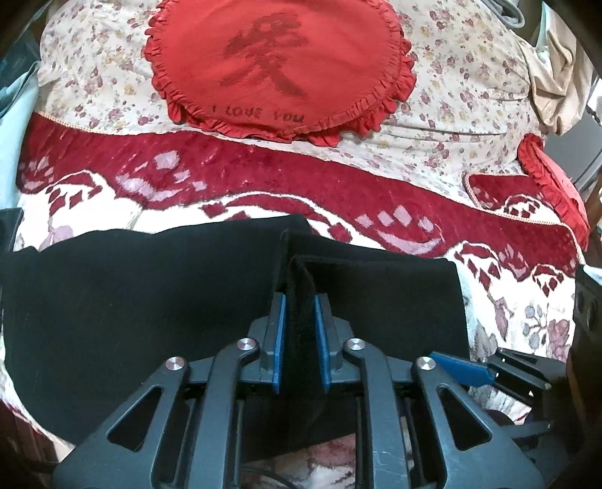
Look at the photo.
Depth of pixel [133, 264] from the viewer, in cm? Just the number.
11.6
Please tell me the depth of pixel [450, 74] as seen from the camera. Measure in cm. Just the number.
34.7
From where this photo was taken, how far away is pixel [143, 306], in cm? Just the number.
10.8
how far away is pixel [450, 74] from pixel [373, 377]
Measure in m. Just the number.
0.635
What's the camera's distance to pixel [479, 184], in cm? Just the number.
41.7
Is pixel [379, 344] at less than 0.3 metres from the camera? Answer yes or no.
yes
